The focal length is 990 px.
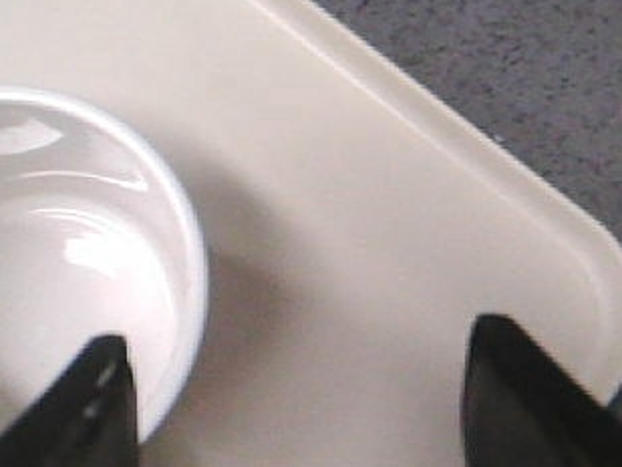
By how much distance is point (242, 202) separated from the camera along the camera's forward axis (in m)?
0.321

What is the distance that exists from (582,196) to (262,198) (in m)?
0.107

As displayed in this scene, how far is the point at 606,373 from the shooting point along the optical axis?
1.023ft

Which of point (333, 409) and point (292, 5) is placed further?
point (292, 5)

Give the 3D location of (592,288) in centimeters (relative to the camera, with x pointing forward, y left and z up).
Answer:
(32.2, -9.0, -1.7)

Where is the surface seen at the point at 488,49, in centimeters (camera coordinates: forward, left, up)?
(34.3, -6.2, 6.4)

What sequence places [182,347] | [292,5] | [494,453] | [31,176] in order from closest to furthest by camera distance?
[494,453]
[182,347]
[31,176]
[292,5]

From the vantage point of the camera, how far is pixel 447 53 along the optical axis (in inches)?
13.46

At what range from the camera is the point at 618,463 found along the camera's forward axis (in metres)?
0.084

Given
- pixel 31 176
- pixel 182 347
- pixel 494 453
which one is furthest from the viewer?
pixel 31 176

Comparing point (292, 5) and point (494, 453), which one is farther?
point (292, 5)

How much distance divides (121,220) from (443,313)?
10.6 cm

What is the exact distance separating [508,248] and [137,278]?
0.119m

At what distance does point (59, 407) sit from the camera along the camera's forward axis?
95mm

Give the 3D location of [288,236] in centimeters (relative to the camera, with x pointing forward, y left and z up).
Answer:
(32.0, 0.7, -0.1)

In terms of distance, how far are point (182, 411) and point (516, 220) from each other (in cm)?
12.2

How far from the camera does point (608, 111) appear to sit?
0.343m

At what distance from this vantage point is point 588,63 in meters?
0.346

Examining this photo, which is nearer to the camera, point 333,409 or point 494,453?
point 494,453

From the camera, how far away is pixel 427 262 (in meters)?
0.321

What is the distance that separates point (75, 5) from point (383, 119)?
0.111 meters

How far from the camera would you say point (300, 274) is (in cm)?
31.7

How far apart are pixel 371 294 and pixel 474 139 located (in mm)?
61
